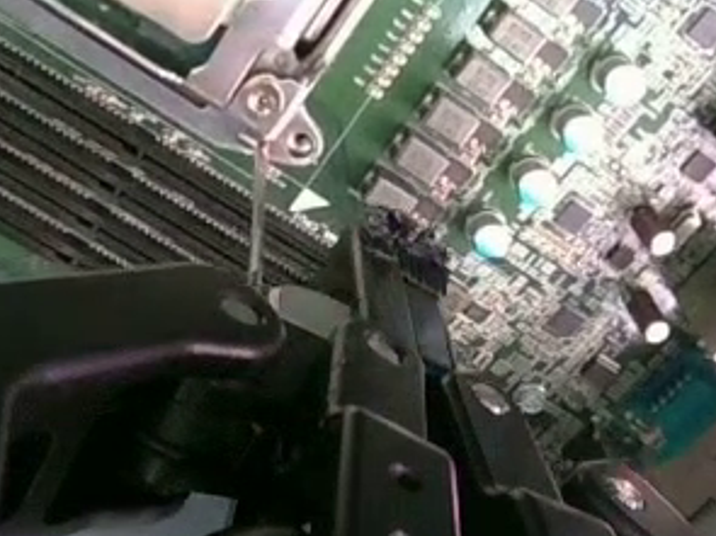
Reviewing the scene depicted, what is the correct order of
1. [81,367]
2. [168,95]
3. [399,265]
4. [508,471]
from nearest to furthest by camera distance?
1. [81,367]
2. [508,471]
3. [399,265]
4. [168,95]

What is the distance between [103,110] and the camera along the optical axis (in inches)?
7.92

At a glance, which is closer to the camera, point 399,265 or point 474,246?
point 399,265

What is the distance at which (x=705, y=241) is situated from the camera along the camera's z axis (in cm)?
21.8

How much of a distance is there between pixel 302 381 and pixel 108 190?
0.358 feet

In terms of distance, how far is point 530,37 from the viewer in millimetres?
191

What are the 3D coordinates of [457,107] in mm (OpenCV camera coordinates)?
(20, -32, 197)

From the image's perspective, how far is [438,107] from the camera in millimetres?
197

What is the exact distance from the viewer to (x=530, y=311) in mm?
226

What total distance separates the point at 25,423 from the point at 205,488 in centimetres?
2.9

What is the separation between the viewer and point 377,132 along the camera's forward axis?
20.6 cm

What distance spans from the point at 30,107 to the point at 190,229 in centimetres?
4.2

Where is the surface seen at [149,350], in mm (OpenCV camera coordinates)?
(-21, 8, 96)

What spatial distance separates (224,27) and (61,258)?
0.07 m

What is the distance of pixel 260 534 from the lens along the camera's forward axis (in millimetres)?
86

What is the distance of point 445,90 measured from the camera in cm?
20.1

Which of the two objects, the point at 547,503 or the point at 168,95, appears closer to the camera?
the point at 547,503

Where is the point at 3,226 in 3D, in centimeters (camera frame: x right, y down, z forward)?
(-7.9, -0.9, 21.1)

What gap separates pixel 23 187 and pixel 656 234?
0.445 ft

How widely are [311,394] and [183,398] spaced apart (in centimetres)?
1.7

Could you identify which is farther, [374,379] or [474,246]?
[474,246]

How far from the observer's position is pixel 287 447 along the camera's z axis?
11.0cm

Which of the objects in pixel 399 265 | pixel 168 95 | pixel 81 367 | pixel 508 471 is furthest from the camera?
pixel 168 95
